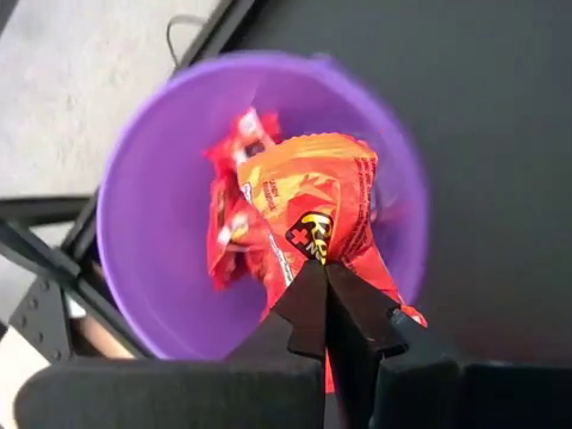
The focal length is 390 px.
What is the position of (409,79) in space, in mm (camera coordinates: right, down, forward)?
(80, -88, 251)

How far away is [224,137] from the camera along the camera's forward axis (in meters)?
0.223

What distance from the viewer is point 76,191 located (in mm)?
1239

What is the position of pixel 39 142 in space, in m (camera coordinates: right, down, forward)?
(-0.801, -0.234, 1.253)

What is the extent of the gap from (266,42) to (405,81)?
9.9 cm

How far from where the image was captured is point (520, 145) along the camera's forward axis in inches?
9.47

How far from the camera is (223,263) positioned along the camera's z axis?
0.752 ft

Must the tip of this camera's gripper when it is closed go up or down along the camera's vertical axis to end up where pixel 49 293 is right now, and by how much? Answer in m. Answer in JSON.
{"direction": "down", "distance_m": 0.044}

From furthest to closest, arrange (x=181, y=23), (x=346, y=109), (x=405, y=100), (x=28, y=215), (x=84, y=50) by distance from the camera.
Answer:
(x=84, y=50) → (x=181, y=23) → (x=28, y=215) → (x=405, y=100) → (x=346, y=109)

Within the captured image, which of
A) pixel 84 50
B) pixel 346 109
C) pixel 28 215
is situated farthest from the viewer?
pixel 84 50

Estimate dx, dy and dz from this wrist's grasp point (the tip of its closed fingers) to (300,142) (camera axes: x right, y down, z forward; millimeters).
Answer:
(-6, -42, 8)

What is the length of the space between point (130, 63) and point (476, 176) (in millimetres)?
1157

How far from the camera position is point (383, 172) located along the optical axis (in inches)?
6.37

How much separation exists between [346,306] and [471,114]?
0.214 meters

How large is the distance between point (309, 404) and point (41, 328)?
353 mm

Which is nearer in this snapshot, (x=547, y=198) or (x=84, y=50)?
(x=547, y=198)

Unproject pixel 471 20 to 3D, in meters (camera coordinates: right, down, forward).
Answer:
(0.116, -0.121, 0.240)

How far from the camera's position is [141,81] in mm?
1146

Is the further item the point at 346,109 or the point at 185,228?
the point at 185,228

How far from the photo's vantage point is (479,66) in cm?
24.1

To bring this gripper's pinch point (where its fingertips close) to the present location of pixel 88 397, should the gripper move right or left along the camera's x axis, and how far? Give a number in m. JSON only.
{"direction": "left", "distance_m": 0.028}

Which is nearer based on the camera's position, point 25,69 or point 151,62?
point 151,62

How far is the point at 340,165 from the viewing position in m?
0.110

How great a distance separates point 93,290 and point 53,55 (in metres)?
1.222

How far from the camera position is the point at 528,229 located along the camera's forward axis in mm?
244

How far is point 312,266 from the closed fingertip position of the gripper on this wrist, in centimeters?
1.2

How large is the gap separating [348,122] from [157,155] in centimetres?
9.5
